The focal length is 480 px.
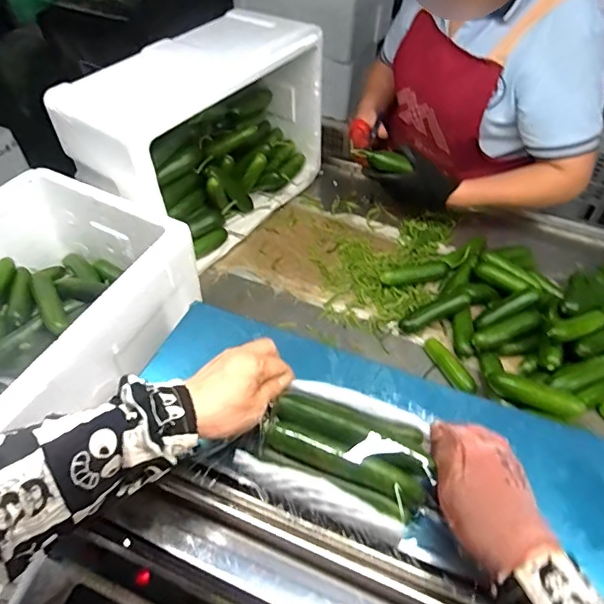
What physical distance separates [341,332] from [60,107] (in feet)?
1.777

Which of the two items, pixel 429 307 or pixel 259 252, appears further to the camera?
pixel 259 252

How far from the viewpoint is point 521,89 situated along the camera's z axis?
2.619 feet

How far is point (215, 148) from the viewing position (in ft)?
2.810

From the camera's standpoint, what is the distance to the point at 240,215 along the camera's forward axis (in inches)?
36.69

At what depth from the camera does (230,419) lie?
1.338 feet

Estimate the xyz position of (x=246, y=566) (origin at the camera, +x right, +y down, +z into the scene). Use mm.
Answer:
(-47, 224, 407)

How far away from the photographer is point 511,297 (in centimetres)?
77.1

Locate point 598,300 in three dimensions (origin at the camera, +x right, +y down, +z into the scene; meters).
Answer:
(0.468, -0.002, 0.757)

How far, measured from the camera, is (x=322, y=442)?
0.414 meters

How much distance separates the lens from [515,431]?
0.490m

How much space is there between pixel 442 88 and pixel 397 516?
752 millimetres

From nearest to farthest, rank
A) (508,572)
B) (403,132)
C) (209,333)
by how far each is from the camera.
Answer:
(508,572)
(209,333)
(403,132)

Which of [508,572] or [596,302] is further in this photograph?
[596,302]

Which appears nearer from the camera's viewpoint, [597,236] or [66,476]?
[66,476]

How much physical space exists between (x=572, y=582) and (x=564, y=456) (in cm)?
18.1

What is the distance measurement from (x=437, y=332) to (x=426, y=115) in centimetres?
41.4

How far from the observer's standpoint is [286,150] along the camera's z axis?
100.3cm

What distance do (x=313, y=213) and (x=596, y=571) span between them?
744mm

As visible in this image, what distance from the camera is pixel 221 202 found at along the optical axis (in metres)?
0.846

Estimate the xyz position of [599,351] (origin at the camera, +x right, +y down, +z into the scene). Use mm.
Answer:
(442, 73, 711)

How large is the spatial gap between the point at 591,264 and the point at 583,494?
0.608 meters

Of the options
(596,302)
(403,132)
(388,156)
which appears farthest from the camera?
(403,132)
